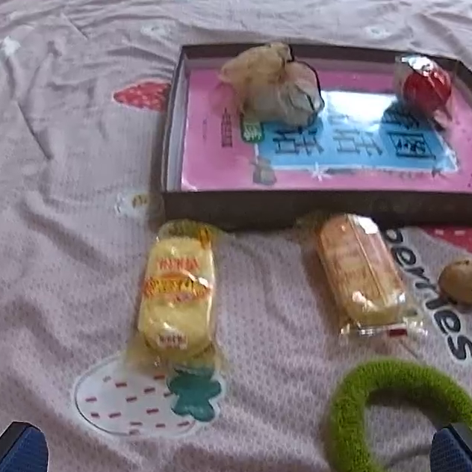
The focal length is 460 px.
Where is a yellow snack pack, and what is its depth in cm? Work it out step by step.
Location: (177, 318)
Edges: (141, 291), (213, 292)
Size in pixels = √((213 - 141)² + (292 - 291)²) = 72 px
Physical size ≈ 3.8 cm
Distance = focal length · physical size / size in pixels = 460 · 3.8 / 72 = 24.3 cm
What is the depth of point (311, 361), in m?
0.24
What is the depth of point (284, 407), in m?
0.23
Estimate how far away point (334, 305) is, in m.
0.27
